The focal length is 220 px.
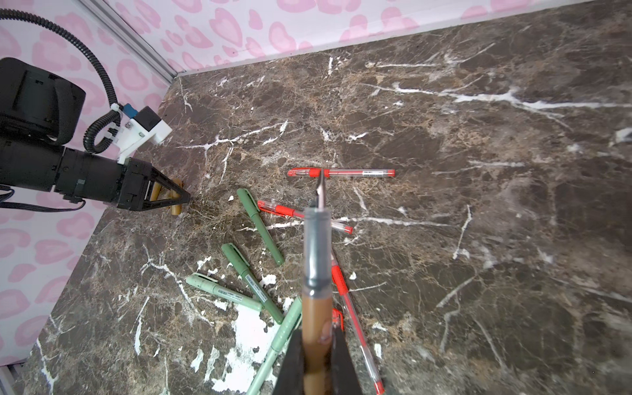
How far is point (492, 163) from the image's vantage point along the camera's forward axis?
0.235 meters

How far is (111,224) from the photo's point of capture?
1.576ft

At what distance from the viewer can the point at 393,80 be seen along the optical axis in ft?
1.058

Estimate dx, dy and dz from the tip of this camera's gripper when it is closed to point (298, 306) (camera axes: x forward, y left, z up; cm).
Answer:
(15.7, 1.7, -6.6)

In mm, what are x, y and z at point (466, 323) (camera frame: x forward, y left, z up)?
(200, -137, -106)

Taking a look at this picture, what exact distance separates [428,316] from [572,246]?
0.133m

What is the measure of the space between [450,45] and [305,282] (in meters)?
0.373

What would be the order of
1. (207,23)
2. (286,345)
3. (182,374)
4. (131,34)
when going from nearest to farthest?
(286,345)
(182,374)
(207,23)
(131,34)

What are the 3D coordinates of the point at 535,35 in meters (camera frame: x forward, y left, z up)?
(0.265, -0.265, 0.183)

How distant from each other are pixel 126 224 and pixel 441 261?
568 millimetres

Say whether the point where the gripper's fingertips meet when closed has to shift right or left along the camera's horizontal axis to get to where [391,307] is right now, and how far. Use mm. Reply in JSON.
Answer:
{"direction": "right", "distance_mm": 80}

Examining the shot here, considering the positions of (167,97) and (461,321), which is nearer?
(461,321)

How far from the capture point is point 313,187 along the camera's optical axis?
31.2 centimetres

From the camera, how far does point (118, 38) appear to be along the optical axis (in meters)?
0.548

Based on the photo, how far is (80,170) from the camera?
0.277 meters

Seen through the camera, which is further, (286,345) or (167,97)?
(167,97)

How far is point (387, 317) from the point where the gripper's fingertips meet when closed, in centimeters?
16.3

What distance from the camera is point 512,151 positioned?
0.761 feet

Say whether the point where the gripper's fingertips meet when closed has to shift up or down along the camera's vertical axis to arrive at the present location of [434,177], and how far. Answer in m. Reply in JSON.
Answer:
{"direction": "up", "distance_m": 0.072}

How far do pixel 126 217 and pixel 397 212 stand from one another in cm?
53.8

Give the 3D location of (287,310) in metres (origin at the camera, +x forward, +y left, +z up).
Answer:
(0.266, 0.031, -0.127)

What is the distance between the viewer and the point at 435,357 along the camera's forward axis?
0.655 feet

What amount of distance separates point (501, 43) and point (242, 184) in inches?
15.71

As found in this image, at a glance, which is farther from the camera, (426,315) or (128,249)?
(128,249)

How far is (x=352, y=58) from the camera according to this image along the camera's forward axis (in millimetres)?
371

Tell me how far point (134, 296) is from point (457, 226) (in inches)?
19.50

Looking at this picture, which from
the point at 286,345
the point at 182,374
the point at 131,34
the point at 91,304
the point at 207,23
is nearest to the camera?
the point at 286,345
